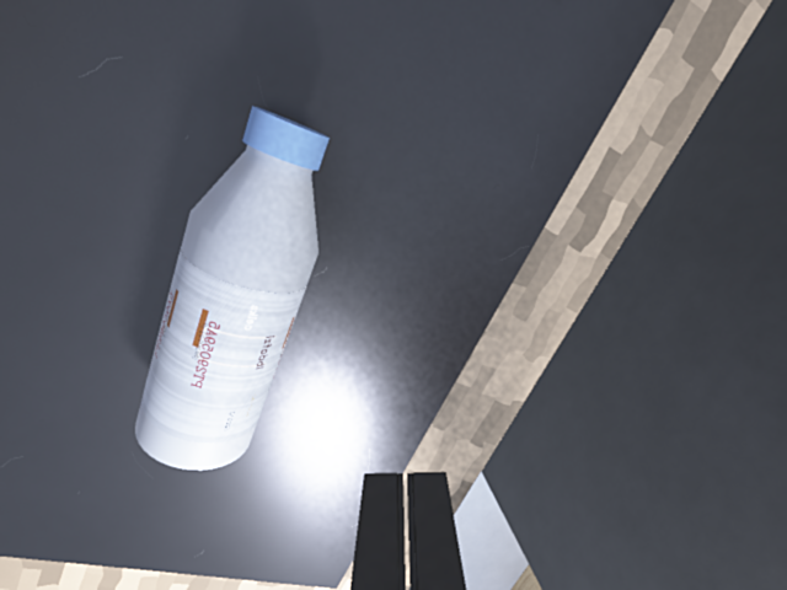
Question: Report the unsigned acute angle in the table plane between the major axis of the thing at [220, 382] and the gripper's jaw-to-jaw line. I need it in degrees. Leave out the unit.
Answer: 66

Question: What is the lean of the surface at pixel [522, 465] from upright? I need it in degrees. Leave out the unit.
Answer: 0

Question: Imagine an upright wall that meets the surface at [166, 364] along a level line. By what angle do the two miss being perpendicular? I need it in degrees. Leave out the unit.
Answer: 46

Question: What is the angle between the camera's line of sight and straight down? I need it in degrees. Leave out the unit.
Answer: 26

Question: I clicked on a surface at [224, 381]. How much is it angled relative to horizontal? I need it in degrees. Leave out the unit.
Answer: 10

